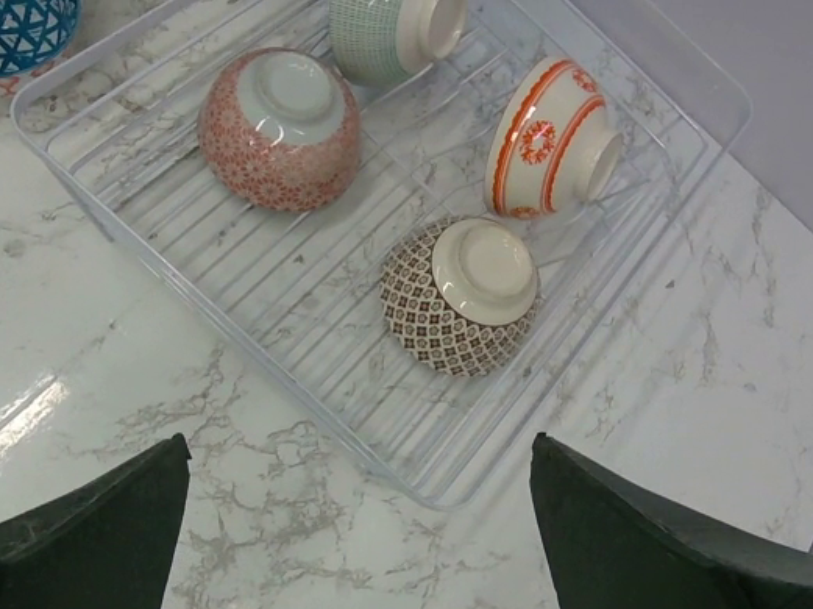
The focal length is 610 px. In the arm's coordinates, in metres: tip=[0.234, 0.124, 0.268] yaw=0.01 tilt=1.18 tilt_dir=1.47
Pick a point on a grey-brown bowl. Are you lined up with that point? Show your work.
Grey-brown bowl: at (461, 295)
Where the gripper would land if lowered vertically: (258, 521)
Error right in the image: about 0.112 m
Error up in the image: about 0.132 m
Image right, in the arm's axes = (cos(yaw), sin(yaw)) = (cos(0.01), sin(0.01)) = (1.000, 0.010)
Image up, in the arm's axes = (-sin(yaw), cos(yaw)) = (-0.010, 1.000)
Move = error right * image right + error up * image up = 0.112 * (1.000, 0.010) + 0.132 * (-0.010, 1.000) = (0.111, 0.133) m
New position = tip + move = (0.234, 0.124) + (0.111, 0.133) = (0.345, 0.257) m
Distance to move = sqrt(0.111^2 + 0.133^2) = 0.173 m
Lined up (within 0.02 m)? 0.173 >= 0.02, so no
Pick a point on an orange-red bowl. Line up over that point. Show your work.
Orange-red bowl: at (280, 130)
Where the gripper would land if lowered vertically: (258, 521)
Error right in the image: about -0.004 m
Error up in the image: about 0.231 m
Image right, in the arm's axes = (cos(yaw), sin(yaw)) = (cos(0.01), sin(0.01)) = (1.000, 0.010)
Image up, in the arm's axes = (-sin(yaw), cos(yaw)) = (-0.010, 1.000)
Move = error right * image right + error up * image up = -0.004 * (1.000, 0.010) + 0.231 * (-0.010, 1.000) = (-0.006, 0.231) m
New position = tip + move = (0.234, 0.124) + (-0.006, 0.231) = (0.228, 0.355) m
Distance to move = sqrt((-0.006)^2 + 0.231^2) = 0.231 m
Lined up before the move (within 0.02 m)? 0.231 >= 0.02, so no
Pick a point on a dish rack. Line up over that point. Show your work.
Dish rack: at (291, 294)
Where the gripper would land if lowered vertically: (258, 521)
Error right in the image: about 0.017 m
Error up in the image: about 0.156 m
Image right, in the arm's axes = (cos(yaw), sin(yaw)) = (cos(0.01), sin(0.01)) = (1.000, 0.010)
Image up, in the arm's axes = (-sin(yaw), cos(yaw)) = (-0.010, 1.000)
Move = error right * image right + error up * image up = 0.017 * (1.000, 0.010) + 0.156 * (-0.010, 1.000) = (0.015, 0.156) m
New position = tip + move = (0.234, 0.124) + (0.015, 0.156) = (0.249, 0.280) m
Distance to move = sqrt(0.015^2 + 0.156^2) = 0.157 m
Lined up before the move (within 0.02 m)? 0.157 >= 0.02, so no
